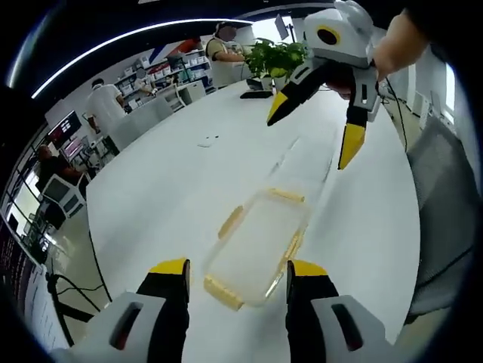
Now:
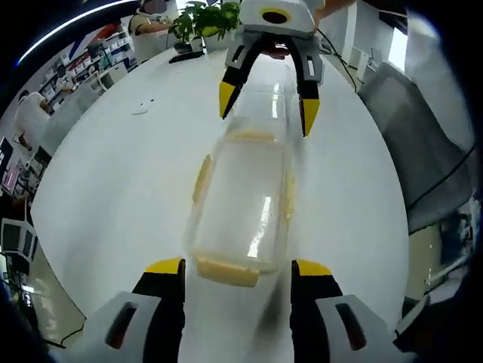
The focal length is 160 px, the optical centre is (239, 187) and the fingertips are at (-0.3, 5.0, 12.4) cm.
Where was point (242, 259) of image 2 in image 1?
[235, 288]
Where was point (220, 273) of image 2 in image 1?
[218, 292]
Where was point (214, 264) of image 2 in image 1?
[215, 284]
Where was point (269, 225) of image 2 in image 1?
[269, 272]
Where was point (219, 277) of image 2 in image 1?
[217, 295]
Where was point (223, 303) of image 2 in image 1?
[220, 318]
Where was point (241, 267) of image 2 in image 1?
[231, 293]
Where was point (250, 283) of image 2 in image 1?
[235, 308]
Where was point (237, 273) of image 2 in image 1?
[228, 296]
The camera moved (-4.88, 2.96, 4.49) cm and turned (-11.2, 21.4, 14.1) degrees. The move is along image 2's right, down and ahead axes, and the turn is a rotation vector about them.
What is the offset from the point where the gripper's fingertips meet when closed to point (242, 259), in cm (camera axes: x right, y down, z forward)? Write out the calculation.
Match in image 1: (235, 288)
Lens distortion: too large to triangulate
Depth by eye ≈ 15.6 cm
Right of the camera ≈ 0.3 cm
Down from the camera ≈ 7.6 cm
Offset = (right, down, depth) - fingertips = (0.3, 7.6, 15.6) - (-0.3, 5.0, 12.4) = (0.6, 2.6, 3.2) cm
Between the fingers? no
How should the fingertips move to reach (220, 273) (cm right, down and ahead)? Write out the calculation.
Match in image 1: (218, 292)
Lens distortion: too large to triangulate
Depth by eye ≈ 14.2 cm
Right of the camera ≈ -1.9 cm
Down from the camera ≈ 8.5 cm
Offset = (right, down, depth) - fingertips = (-1.9, 8.5, 14.2) - (-0.3, 5.0, 12.4) = (-1.6, 3.5, 1.8) cm
Between the fingers? no
